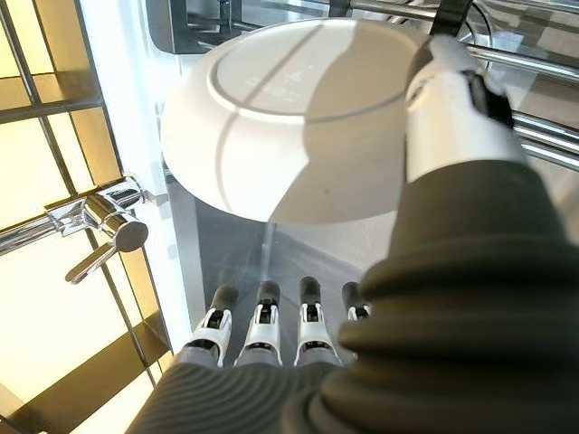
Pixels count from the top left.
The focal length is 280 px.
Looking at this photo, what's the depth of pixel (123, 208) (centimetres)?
36.2 centimetres.
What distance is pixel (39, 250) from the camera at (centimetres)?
36.9 centimetres.
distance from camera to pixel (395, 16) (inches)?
8.4 inches.
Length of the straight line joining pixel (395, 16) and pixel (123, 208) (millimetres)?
358 millimetres.
